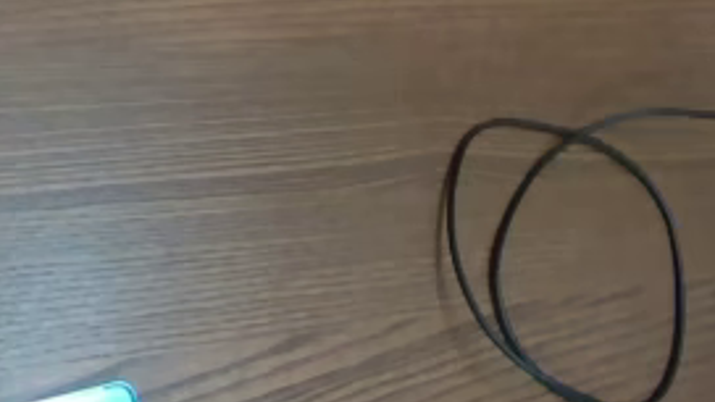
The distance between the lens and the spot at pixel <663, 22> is 0.721 metres.
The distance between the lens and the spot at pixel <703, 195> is 0.692 metres.
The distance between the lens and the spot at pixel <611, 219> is 0.636 metres.
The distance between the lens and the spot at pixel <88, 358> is 0.415 metres.
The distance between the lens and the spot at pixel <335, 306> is 0.500 metres.
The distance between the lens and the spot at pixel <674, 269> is 0.656 metres.
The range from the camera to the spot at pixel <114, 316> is 0.428 metres.
